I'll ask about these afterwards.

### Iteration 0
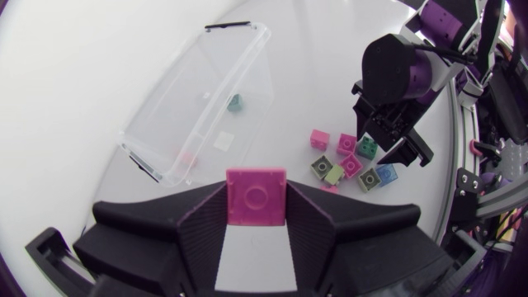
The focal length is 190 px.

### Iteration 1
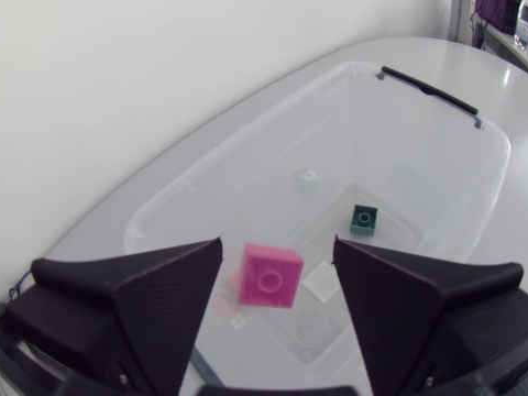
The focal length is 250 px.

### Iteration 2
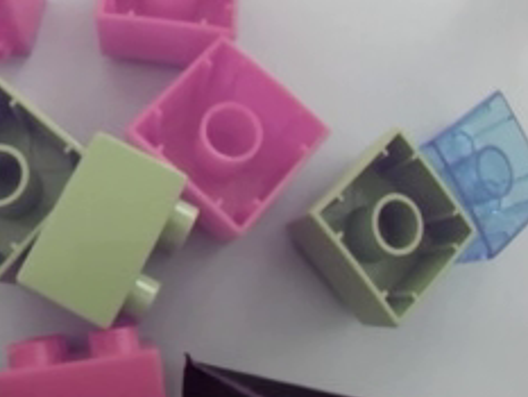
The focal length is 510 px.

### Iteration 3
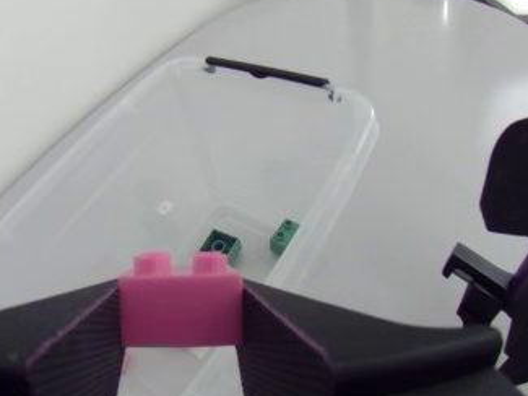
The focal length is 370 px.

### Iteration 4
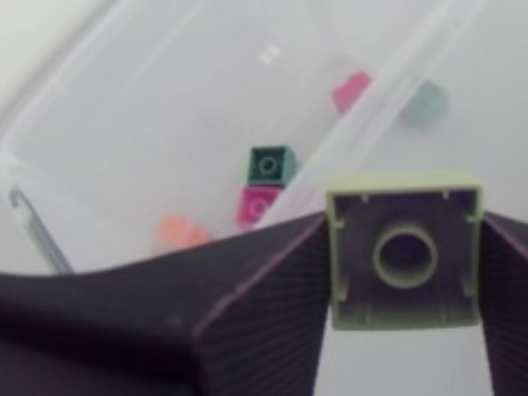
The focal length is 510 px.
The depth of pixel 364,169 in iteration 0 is 28.7 centimetres.
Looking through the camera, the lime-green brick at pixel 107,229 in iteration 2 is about 8.8 centimetres away.
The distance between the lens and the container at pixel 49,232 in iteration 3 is 23.9 centimetres.
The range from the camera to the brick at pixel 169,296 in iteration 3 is 8.6 centimetres.
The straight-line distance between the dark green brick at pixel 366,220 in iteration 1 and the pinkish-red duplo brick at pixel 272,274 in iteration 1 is 23.8 centimetres.
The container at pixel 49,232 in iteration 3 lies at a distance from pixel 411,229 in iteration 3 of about 34.8 centimetres.
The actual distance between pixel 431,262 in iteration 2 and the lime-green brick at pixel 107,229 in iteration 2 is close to 7.3 centimetres.
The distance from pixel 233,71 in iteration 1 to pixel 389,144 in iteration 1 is 37.3 centimetres.
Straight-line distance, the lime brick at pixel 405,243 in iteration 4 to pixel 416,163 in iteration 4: 29.3 centimetres.
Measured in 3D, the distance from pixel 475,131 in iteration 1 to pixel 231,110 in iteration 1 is 46.4 centimetres.
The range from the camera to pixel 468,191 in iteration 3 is 39.7 centimetres.
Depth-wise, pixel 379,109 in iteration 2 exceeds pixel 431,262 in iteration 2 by 2.6 centimetres.
